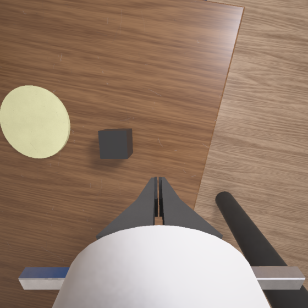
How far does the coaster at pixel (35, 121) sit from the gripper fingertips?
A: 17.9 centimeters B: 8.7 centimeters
A
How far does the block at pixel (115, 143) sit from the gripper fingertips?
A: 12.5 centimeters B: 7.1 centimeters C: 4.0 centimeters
B
